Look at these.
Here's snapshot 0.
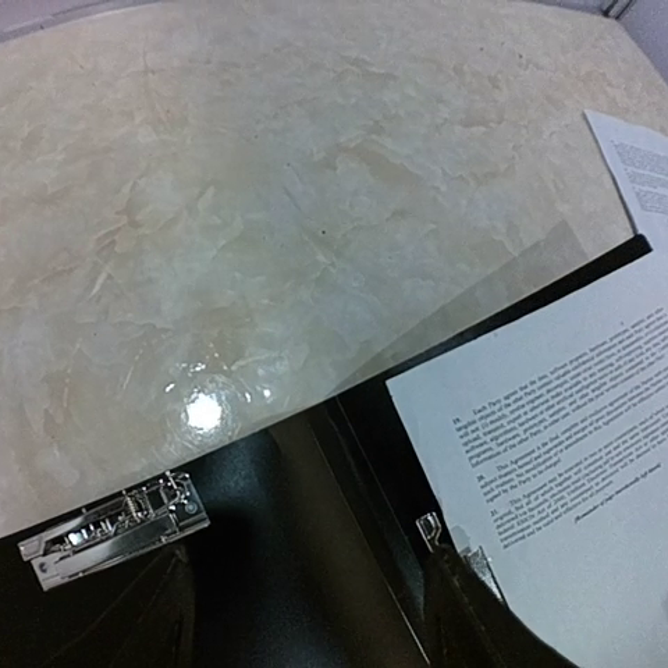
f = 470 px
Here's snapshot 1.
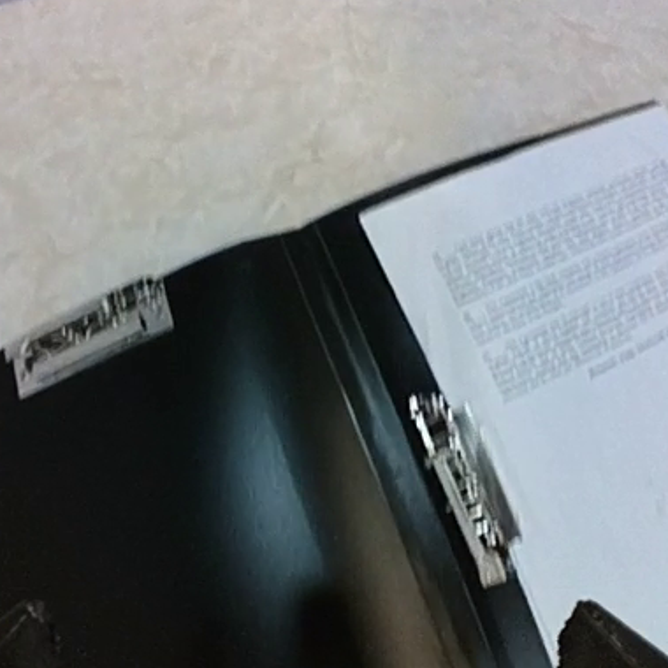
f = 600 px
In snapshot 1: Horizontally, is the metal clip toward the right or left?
Right.

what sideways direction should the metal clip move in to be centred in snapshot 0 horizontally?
Right.

